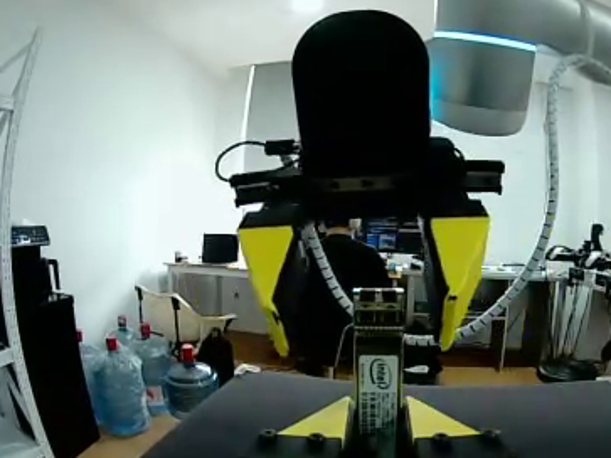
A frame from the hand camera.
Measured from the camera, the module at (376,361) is 0.10 m away.
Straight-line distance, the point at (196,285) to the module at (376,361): 3.16 m.
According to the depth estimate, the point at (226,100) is 3.35 m from the camera.
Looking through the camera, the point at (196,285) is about 3.06 m away.
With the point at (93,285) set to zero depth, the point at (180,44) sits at 0.70 m.
